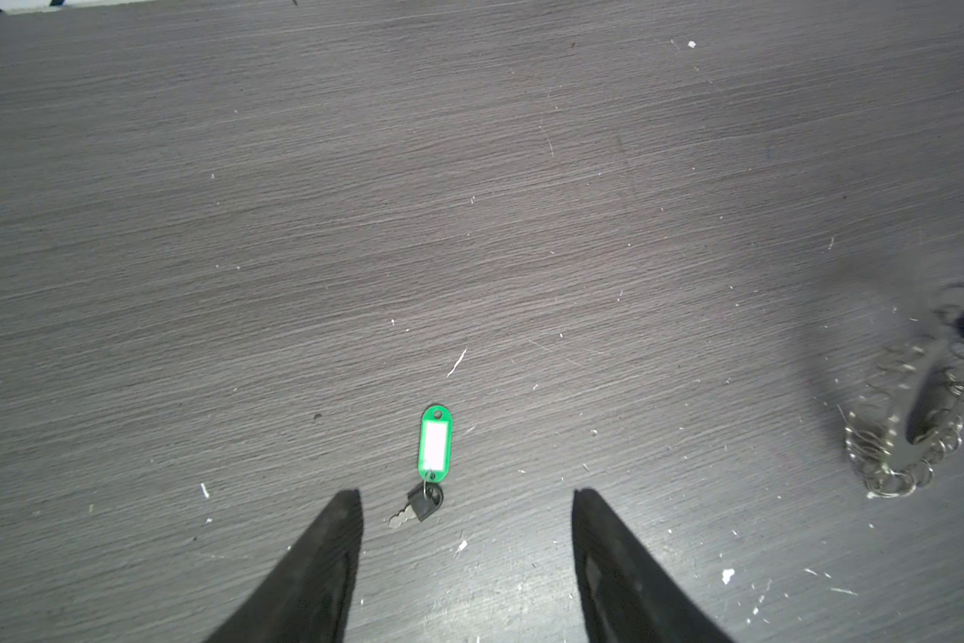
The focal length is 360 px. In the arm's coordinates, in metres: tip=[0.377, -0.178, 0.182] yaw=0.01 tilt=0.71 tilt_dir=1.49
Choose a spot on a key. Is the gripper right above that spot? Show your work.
Key: pixel (426, 494)
Spot straight below the gripper: (441, 443)
Gap right in the picture: about -0.010 m
Gap up in the picture: about -0.032 m
Picture right, in the arm's axes = (cos(yaw), sin(yaw)) = (cos(0.01), sin(0.01)) = (1.000, 0.010)
Picture up, in the arm's axes = (-sin(yaw), cos(yaw)) = (-0.010, 1.000)
Move = gap right * picture right + gap up * picture up = -0.010 * (1.000, 0.010) + (-0.032) * (-0.010, 1.000) = (-0.010, -0.032) m
Goal = tip + move = (0.377, -0.178) + (-0.010, -0.032) = (0.367, -0.210) m
Length of the move = sqrt((-0.010)^2 + (-0.032)^2) = 0.034 m
Lined up (within 0.02 m)? 0.034 >= 0.02, so no
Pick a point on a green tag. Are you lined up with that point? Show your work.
Green tag: pixel (437, 420)
Spot straight below the gripper: (441, 443)
Gap right in the picture: about -0.003 m
Gap up in the picture: about 0.014 m
Picture right, in the arm's axes = (cos(yaw), sin(yaw)) = (cos(0.01), sin(0.01)) = (1.000, 0.010)
Picture up, in the arm's axes = (-sin(yaw), cos(yaw)) = (-0.010, 1.000)
Move = gap right * picture right + gap up * picture up = -0.003 * (1.000, 0.010) + 0.014 * (-0.010, 1.000) = (-0.003, 0.014) m
Goal = tip + move = (0.377, -0.178) + (-0.003, 0.014) = (0.374, -0.164) m
Length of the move = sqrt((-0.003)^2 + 0.014^2) = 0.014 m
Lined up (within 0.02 m)? 0.014 < 0.02, so yes
